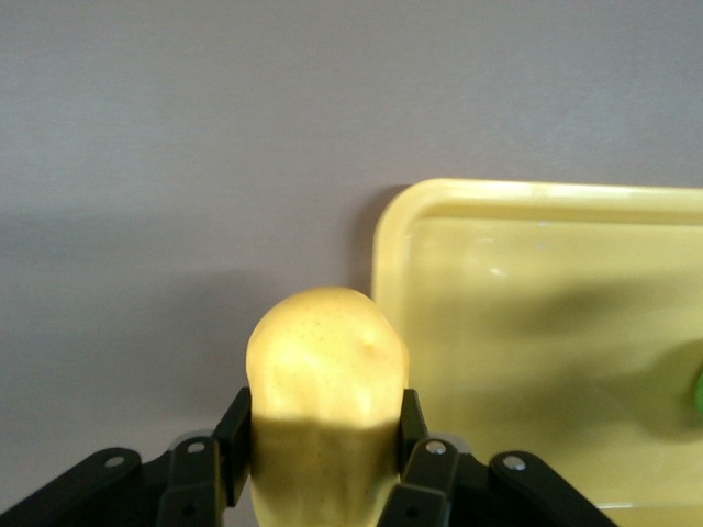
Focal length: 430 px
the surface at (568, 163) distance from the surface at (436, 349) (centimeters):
14
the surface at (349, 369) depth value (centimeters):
13
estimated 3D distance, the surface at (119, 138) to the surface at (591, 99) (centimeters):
28
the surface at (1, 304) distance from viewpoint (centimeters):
26
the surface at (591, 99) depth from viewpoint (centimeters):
26
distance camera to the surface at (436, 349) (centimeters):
28
